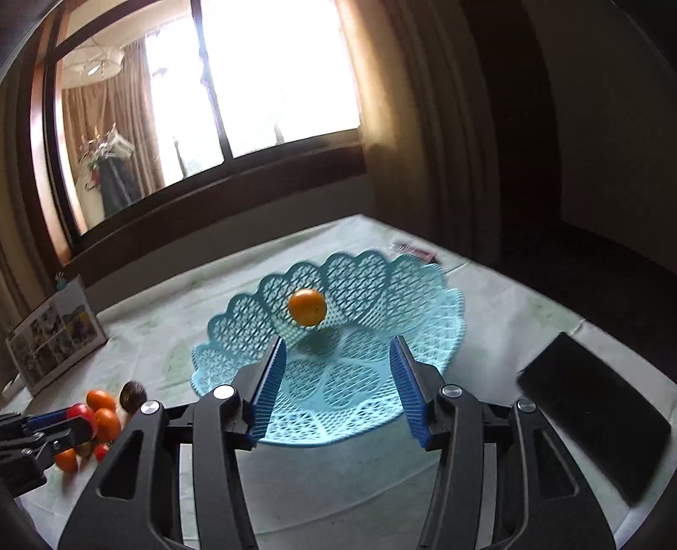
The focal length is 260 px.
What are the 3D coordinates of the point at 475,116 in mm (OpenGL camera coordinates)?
(654, 757, -914)

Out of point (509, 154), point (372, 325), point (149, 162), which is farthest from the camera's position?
point (149, 162)

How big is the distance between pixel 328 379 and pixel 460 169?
33.81 inches

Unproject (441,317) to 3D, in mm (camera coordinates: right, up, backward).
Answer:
(80, -30, -185)

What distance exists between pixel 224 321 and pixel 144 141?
7.596ft

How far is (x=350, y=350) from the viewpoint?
228mm

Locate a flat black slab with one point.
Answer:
(592, 423)

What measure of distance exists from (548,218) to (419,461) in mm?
2156

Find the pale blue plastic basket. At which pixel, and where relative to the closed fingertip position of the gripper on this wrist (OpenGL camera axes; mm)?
(422, 330), offset (70, -7, -72)

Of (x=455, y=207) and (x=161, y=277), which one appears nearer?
(x=161, y=277)

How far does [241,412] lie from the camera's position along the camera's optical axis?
2.68 inches

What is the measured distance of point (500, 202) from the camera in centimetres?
117.1

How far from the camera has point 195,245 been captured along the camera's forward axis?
71.7cm

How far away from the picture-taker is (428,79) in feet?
1.96

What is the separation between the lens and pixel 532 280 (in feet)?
3.87

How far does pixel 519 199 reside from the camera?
1240 mm

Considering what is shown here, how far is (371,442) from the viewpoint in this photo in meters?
0.15

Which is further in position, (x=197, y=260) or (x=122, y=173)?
(x=122, y=173)

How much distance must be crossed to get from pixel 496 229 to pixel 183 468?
5.043 feet
